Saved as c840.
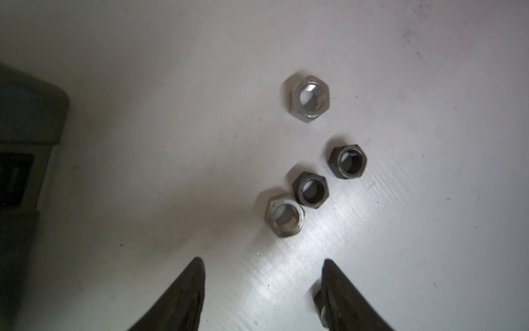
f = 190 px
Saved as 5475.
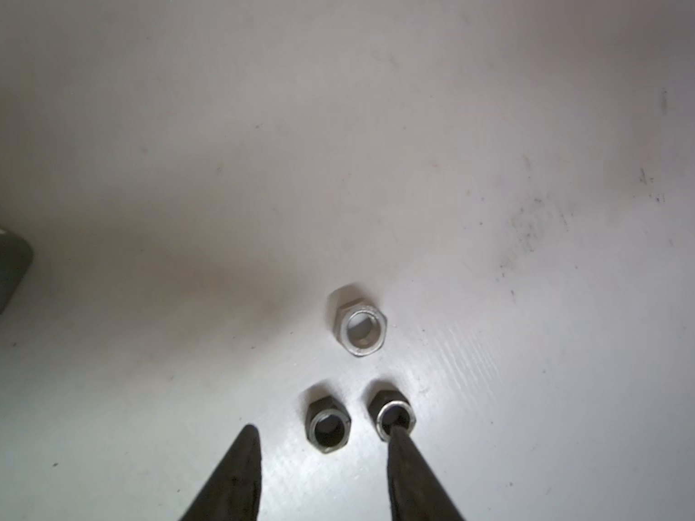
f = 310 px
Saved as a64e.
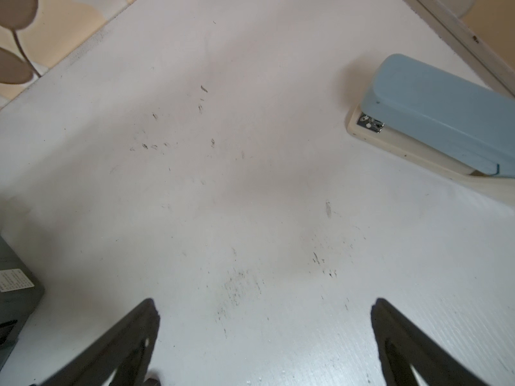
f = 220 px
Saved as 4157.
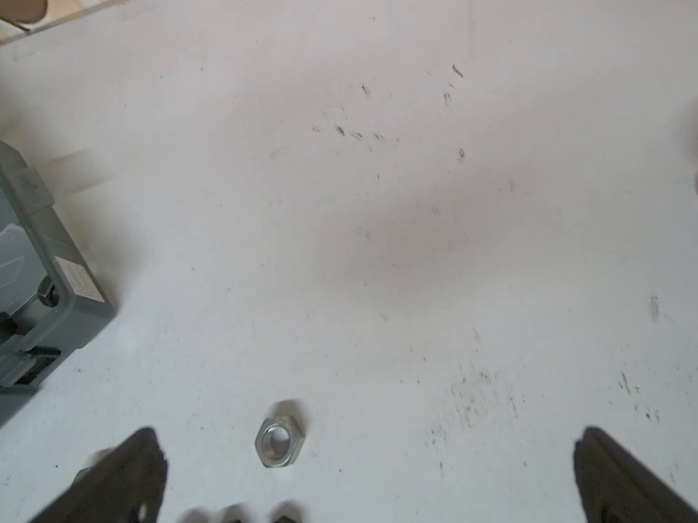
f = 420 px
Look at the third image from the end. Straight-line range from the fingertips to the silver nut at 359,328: 6.5 centimeters.
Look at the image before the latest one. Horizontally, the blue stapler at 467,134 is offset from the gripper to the right.
